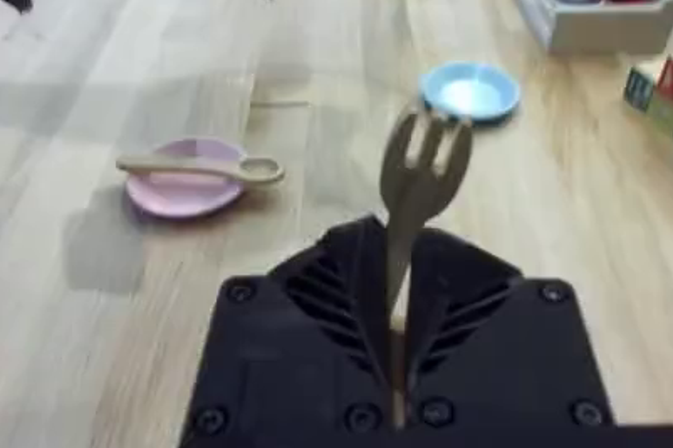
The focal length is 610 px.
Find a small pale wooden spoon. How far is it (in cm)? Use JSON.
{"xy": [255, 171], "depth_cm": 40.8}
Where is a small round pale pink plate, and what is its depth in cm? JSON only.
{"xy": [177, 197], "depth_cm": 39.5}
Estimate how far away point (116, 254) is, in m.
0.366
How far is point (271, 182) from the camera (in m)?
0.398
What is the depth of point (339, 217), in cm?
39.4
